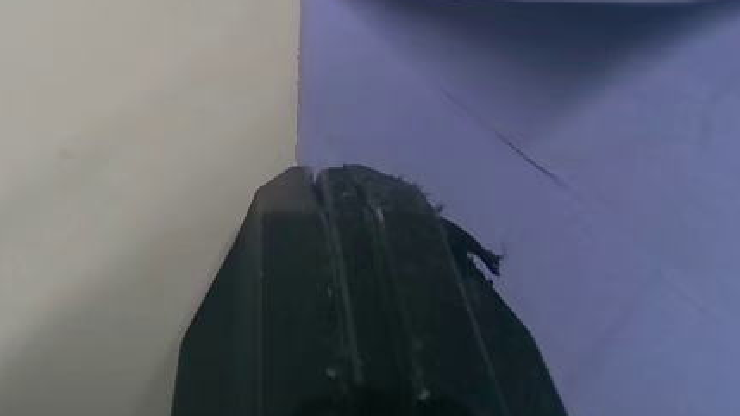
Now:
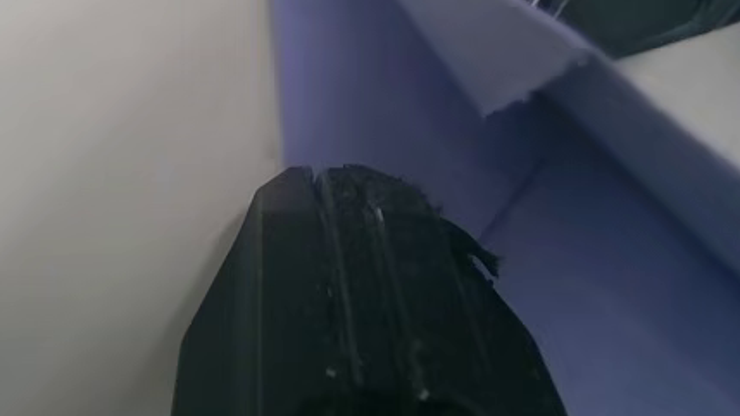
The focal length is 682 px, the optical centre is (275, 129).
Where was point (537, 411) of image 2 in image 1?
on the gripper
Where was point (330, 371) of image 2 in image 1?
on the gripper
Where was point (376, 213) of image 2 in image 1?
on the gripper
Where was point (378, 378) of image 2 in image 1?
on the gripper
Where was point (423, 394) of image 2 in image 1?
on the gripper
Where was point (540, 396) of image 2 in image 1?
on the gripper
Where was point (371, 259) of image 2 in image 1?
on the gripper
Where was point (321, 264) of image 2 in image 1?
on the gripper
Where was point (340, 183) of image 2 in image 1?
on the gripper
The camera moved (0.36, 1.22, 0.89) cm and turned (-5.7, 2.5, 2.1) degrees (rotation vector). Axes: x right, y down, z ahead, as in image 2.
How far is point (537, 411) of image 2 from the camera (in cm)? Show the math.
Match in image 1: it moves with the camera, so can't triangulate
Depth: about 5.8 cm
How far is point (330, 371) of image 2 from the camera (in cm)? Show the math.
Match in image 1: it moves with the camera, so can't triangulate
Depth: about 5.6 cm
